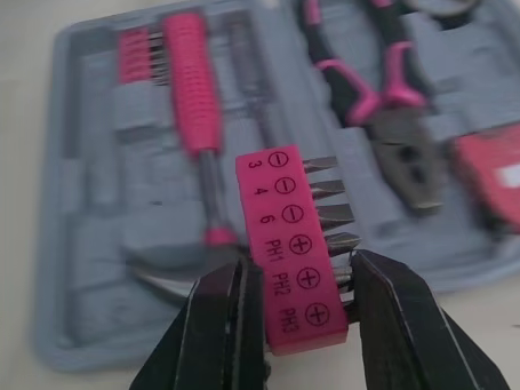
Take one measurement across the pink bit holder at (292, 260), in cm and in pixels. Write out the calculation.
Real span ~ 4.9 cm
Endpoints: (270, 148), (310, 349)
Span in the image = sqrt((310 - 270)**2 + (349 - 148)**2) = 205 px
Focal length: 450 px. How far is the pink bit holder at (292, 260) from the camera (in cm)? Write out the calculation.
Distance = focal length * real span / span in the image = 450 * 4.9 / 205 = 10.8 cm
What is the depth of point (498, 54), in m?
0.23
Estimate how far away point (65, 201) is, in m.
0.20
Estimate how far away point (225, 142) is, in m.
0.21
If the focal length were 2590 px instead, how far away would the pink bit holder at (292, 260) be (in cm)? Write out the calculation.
Distance = focal length * real span / span in the image = 2590 * 4.9 / 205 = 61.9 cm
